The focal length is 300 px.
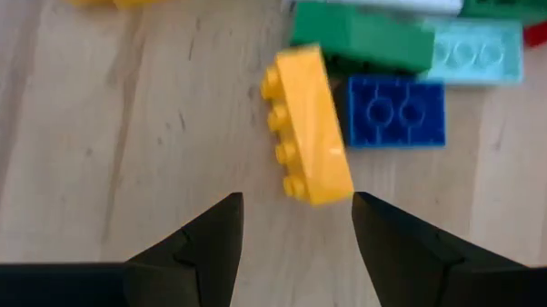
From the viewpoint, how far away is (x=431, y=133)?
0.451 ft

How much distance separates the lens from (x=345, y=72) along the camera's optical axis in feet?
0.479

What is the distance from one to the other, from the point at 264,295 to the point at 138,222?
0.070m

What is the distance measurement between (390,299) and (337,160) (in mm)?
54

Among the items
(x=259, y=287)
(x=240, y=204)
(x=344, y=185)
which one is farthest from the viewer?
(x=259, y=287)

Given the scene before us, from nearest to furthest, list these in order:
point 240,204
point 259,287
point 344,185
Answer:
1. point 240,204
2. point 344,185
3. point 259,287

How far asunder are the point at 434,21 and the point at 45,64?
19.1 cm

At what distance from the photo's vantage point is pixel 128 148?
5.38 inches

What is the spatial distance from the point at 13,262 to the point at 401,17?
0.711 feet

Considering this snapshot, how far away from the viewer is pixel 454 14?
14.9 centimetres

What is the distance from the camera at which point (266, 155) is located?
0.147m

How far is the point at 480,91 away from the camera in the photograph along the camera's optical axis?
0.168m

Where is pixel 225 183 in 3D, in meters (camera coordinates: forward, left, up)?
(0.143, 0.023, -0.015)

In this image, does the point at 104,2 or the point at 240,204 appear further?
the point at 104,2

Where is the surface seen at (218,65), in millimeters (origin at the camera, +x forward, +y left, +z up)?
(145, 27, 44)

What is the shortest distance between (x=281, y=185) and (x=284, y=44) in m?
0.072

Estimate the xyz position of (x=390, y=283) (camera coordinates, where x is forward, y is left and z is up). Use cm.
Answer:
(8.0, -3.2, -3.6)

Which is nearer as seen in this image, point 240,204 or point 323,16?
point 240,204

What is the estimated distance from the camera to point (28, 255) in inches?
5.02

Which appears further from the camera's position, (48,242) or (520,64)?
(520,64)

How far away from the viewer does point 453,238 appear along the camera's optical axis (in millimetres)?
69

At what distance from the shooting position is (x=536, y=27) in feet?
0.544
